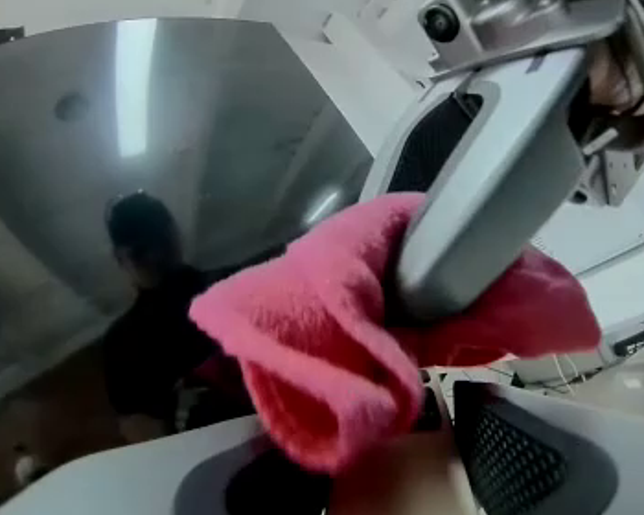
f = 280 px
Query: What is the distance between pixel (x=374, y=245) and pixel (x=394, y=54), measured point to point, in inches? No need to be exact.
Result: 109
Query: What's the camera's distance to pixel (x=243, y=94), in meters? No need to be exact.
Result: 0.43
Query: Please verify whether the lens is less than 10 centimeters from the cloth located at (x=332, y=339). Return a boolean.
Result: true
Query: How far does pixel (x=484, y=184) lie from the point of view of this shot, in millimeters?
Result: 69
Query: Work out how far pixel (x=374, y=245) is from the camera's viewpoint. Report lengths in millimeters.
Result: 82
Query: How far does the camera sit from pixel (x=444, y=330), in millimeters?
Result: 90
